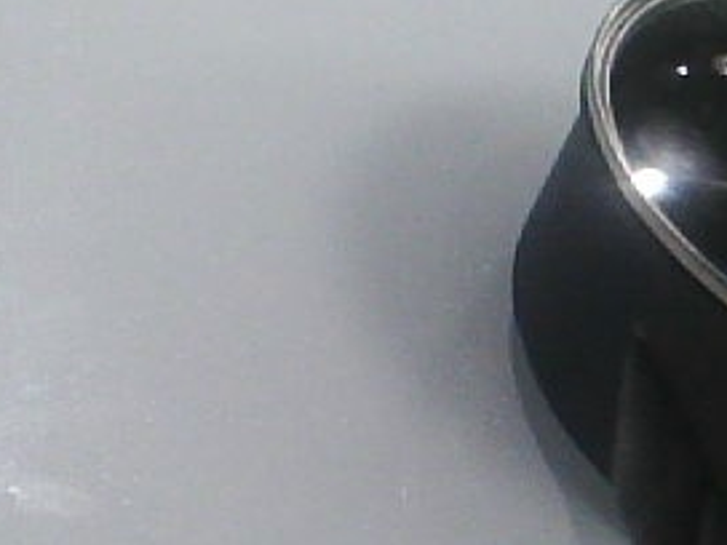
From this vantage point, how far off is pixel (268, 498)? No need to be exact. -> 35 centimetres
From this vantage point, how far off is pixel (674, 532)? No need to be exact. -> 10 centimetres
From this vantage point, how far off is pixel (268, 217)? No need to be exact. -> 41 centimetres
